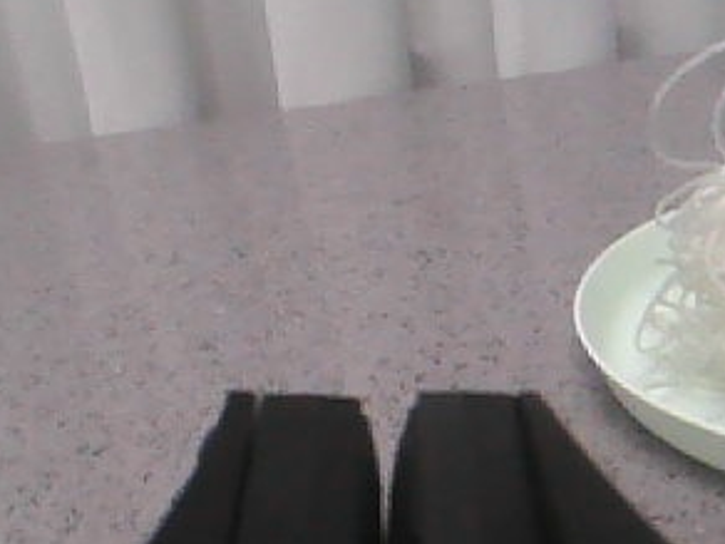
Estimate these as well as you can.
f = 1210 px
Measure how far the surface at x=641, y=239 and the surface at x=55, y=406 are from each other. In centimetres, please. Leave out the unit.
20.5
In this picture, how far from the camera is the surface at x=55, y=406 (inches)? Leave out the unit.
16.3
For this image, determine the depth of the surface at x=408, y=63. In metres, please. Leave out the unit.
0.733
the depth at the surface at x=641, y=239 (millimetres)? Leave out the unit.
413
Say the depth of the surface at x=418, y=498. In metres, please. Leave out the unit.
0.100
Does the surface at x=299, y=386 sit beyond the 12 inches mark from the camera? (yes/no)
Yes.
